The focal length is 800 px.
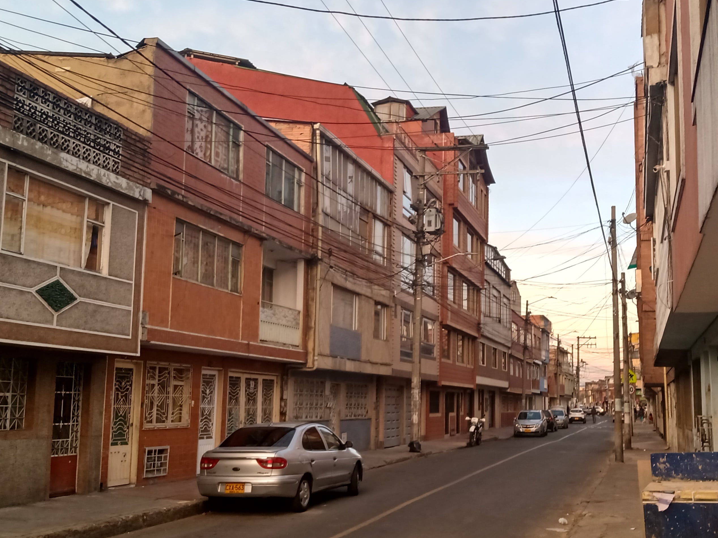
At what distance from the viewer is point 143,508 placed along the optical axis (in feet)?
43.9

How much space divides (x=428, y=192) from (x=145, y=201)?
23.8 m

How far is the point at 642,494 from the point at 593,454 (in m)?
22.5

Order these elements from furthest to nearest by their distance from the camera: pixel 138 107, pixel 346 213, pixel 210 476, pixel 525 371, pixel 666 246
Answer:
pixel 525 371, pixel 346 213, pixel 138 107, pixel 210 476, pixel 666 246

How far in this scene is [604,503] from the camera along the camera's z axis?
1421cm

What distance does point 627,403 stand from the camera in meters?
34.7

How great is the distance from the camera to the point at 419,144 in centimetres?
4230

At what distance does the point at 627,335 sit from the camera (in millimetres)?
35999

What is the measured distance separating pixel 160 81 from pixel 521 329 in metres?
54.6

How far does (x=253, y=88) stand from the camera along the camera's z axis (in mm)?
29901

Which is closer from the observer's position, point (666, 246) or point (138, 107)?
point (666, 246)

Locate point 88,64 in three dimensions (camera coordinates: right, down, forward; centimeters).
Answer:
(-579, -441, 1794)

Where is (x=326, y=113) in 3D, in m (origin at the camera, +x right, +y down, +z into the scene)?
(-1.18, -5.91, 30.72)

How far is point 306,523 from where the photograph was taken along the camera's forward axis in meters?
12.7

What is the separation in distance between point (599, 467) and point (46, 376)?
15.1 m

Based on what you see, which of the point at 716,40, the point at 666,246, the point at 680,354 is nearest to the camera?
the point at 716,40

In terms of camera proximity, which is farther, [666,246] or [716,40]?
[666,246]

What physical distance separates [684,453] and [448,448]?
24.4 m

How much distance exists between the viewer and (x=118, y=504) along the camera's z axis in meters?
14.0

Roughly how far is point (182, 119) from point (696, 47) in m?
14.4

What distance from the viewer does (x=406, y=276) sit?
33674mm

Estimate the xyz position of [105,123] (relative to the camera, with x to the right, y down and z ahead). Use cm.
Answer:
(-485, -281, 1596)

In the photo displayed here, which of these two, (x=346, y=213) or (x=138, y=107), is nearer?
(x=138, y=107)
